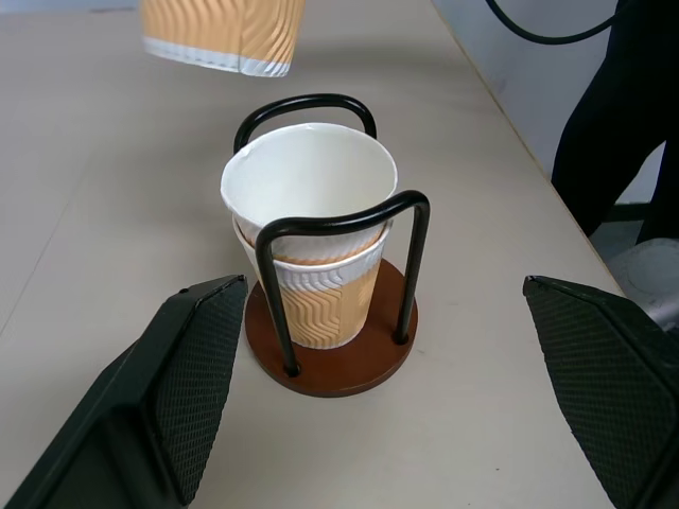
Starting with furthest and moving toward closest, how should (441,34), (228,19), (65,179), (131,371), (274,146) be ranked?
1. (441,34)
2. (65,179)
3. (274,146)
4. (228,19)
5. (131,371)

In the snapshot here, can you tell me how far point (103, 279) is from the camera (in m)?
0.304

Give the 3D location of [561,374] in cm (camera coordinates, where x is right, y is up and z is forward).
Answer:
(4.8, -2.5, 8.9)

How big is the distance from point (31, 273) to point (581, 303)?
0.362m

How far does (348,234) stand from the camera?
0.529ft

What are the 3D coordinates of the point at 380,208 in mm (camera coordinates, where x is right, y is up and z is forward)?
(15, 18, 153)

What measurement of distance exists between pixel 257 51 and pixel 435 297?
192 mm

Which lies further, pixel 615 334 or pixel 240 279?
pixel 240 279

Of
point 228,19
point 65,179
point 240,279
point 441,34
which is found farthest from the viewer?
point 441,34

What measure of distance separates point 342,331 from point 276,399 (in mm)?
59

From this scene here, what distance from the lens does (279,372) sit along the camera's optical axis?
24.0 centimetres

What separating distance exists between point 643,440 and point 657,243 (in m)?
0.470

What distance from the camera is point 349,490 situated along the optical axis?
0.706 feet

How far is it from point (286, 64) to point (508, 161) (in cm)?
27.6

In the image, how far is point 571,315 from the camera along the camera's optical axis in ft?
0.278

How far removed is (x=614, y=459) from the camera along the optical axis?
0.232 ft

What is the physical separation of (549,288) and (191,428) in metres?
0.079

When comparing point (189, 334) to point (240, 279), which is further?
point (240, 279)

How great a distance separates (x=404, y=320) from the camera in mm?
232

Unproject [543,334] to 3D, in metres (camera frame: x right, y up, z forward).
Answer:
(0.048, -0.018, 0.097)

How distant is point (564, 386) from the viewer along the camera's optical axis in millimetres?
87

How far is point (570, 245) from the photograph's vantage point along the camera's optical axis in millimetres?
312

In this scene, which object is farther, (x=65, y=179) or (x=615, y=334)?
(x=65, y=179)
